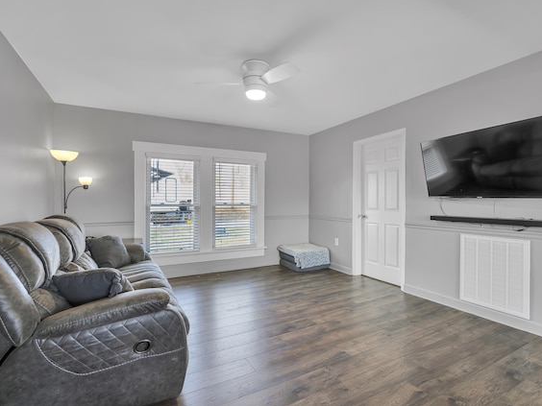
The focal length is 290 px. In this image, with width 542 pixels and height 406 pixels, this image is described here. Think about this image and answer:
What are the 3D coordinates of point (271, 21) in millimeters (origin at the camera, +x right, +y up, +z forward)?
(5, 1304, 2065)

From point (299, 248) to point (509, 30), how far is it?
3820 mm

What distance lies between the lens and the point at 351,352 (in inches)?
88.9

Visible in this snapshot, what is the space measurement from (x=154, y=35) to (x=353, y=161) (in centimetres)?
327

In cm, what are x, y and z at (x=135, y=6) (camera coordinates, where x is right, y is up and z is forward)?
(-89, 131, 193)

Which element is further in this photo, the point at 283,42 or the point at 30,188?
the point at 30,188

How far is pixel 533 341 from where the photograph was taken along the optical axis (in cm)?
242

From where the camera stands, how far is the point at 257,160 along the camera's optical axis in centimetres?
506

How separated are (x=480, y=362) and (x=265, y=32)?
9.69 feet

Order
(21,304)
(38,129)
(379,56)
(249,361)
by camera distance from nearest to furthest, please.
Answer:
(21,304) < (249,361) < (379,56) < (38,129)

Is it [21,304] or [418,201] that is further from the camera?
[418,201]

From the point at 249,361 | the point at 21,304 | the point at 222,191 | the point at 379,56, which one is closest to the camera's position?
the point at 21,304

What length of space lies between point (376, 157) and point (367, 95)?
113 centimetres

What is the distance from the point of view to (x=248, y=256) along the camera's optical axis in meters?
5.03

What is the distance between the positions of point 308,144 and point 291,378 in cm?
438

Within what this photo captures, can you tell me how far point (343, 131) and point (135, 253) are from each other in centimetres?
357

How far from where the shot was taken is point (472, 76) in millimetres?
2960

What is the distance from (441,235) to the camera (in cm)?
329

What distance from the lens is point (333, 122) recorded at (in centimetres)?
469

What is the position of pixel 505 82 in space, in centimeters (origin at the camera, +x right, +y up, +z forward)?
(226, 117, 273)

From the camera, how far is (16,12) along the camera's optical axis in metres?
2.02

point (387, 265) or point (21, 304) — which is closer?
point (21, 304)

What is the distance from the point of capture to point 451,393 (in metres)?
1.78
